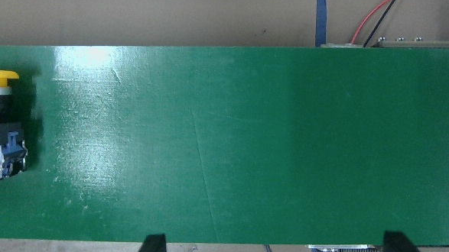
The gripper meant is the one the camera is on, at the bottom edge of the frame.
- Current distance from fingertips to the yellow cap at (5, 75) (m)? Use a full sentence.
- Right now, the yellow cap at (5, 75) is 0.239 m from the gripper tips.
